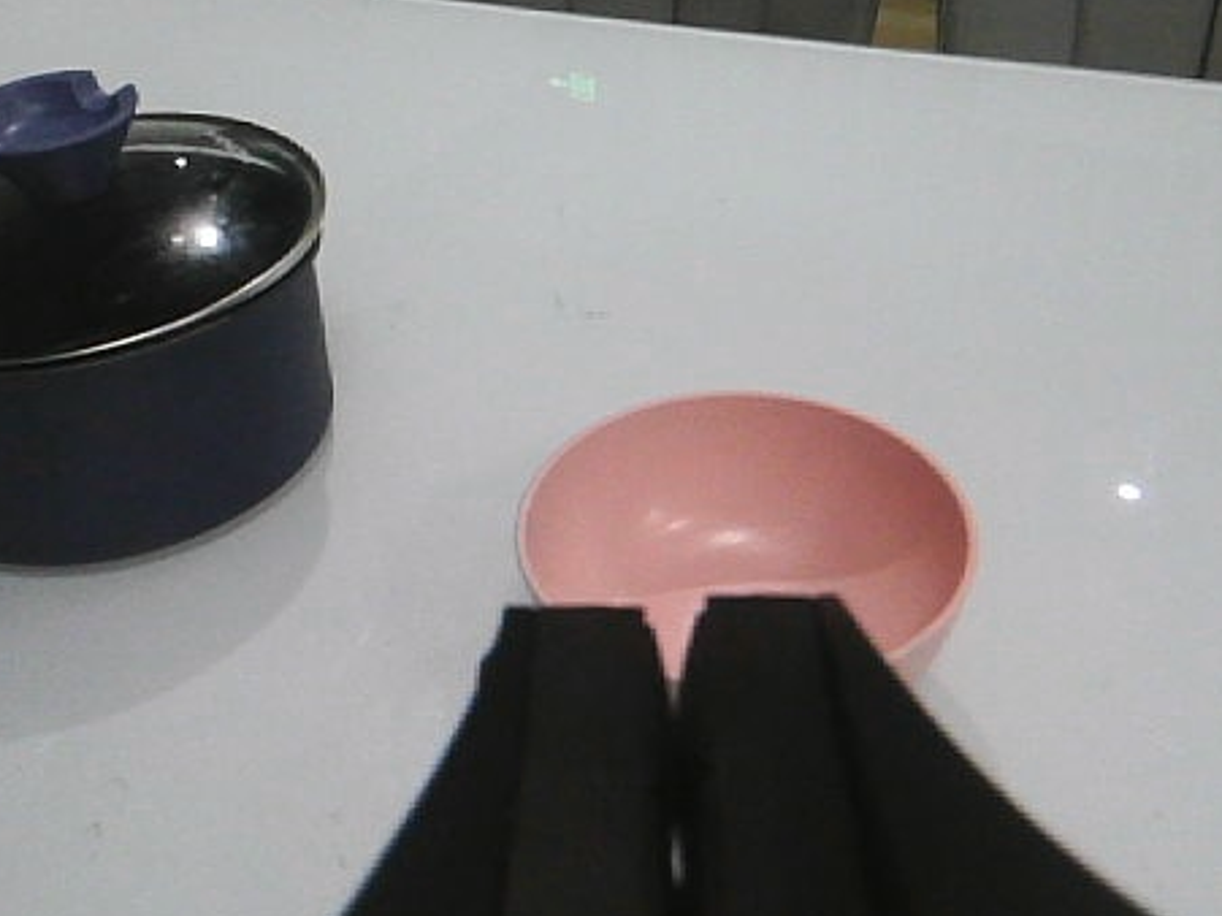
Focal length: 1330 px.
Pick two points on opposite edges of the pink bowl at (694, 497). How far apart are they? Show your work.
Real size ≈ 13.1 cm
Opposite edges: (518, 535), (971, 535)
Apparent size = 971 − 518 = 453 px
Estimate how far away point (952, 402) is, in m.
0.543
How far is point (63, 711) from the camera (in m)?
0.408
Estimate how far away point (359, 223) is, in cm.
68.8
